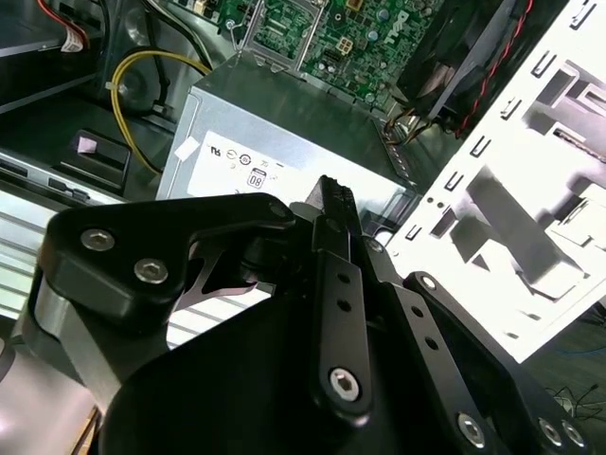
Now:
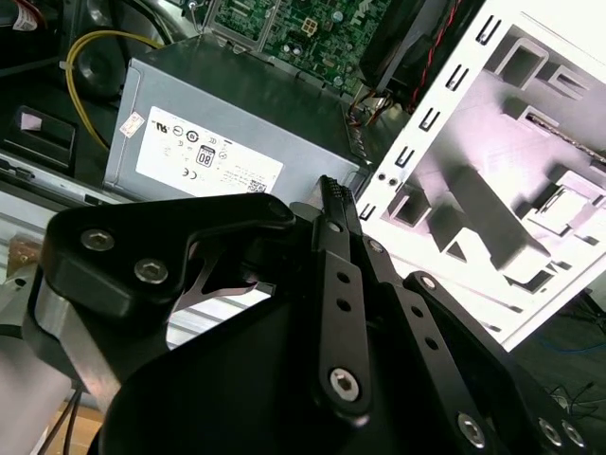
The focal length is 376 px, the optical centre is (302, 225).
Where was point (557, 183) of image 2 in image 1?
[580, 196]
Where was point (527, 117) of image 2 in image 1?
[555, 132]
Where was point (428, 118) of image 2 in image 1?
[479, 145]
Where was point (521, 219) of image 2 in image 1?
[545, 231]
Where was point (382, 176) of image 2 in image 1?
[430, 200]
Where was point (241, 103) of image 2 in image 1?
[293, 128]
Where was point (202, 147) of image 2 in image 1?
[253, 170]
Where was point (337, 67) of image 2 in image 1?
[369, 84]
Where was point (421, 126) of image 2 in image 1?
[472, 153]
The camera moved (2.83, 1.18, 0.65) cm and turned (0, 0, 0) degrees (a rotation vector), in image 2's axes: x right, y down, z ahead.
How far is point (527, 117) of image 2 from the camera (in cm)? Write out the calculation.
Match in image 1: (555, 132)
Lens distortion: small
Corrected for the turn = (555, 132) rotated by (0, 0, 0) degrees = (555, 132)
Shift in x = 555 - 527 = 28 px
Pixels from centre = 555 - 302 = 253 px
Depth = (focal length * move right - pixels from centre * move ahead) / shift = (376 * 2.83 - 253 * 0.65) / 28 = (1064.08 - 164.45) / 28 = 899.63 / 28 = 32.1 cm
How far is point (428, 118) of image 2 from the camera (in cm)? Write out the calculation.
Match in image 1: (479, 145)
Lens distortion: small
Corrected for the turn = (479, 145) rotated by (0, 0, 0) degrees = (479, 145)
Shift in x = 479 - 428 = 51 px
Pixels from centre = 479 - 302 = 177 px
Depth = (focal length * move right - pixels from centre * move ahead) / shift = (376 * 2.83 - 177 * 0.65) / 51 = (1064.08 - 115.05) / 51 = 949.03 / 51 = 18.6 cm
